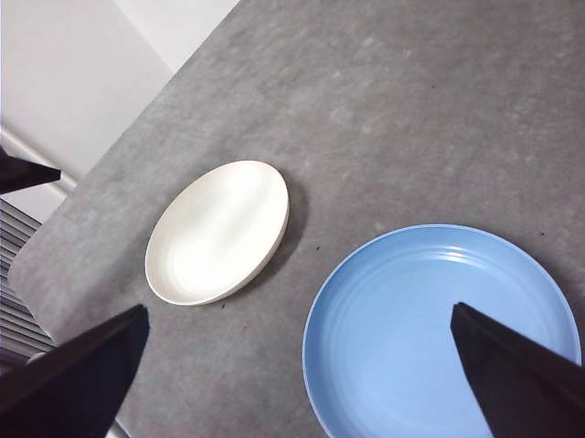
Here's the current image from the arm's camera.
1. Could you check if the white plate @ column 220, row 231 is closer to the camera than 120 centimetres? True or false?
True.
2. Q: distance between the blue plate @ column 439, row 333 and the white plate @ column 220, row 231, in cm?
~28.9 centimetres
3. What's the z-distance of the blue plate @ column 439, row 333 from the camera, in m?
I'd estimate 0.326 metres.
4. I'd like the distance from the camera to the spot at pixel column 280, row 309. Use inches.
The spot at pixel column 280, row 309 sits about 16.1 inches away.
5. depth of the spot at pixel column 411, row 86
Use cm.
It's about 50.4 centimetres away.
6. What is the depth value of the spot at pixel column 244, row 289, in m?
Looks like 0.445 metres.
